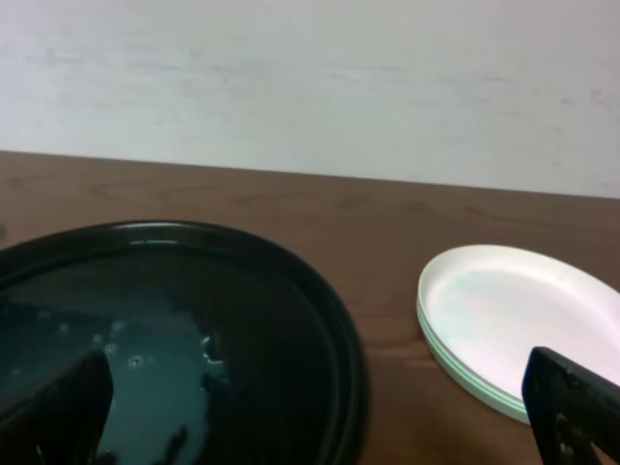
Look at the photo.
Question: What is the true 3D distance from the tray at (333, 341) to pixel (158, 25)? Tell me briefly.
Answer: Somewhere around 45.9 cm.

Question: If I drew a straight line from pixel (579, 31) to pixel (10, 424), how long would it be? Answer in a sentence.
Answer: It comes to 63.0 cm.

Question: What's the camera's distance to pixel (49, 385)? Answer in a sentence.
Answer: It's roughly 7.6 cm from the lens.

Question: How far into the scene is the tray at (333, 341), counting from the camera? Tell me briefly.
Answer: Estimated at 32.6 cm.

Question: Estimate depth: pixel (156, 278). Tell me briefly.
Answer: 38.8 cm.

Question: Work out how far pixel (158, 25) is from the camera's viewpoint. Answer in a sentence.
Answer: I'd say 53.3 cm.

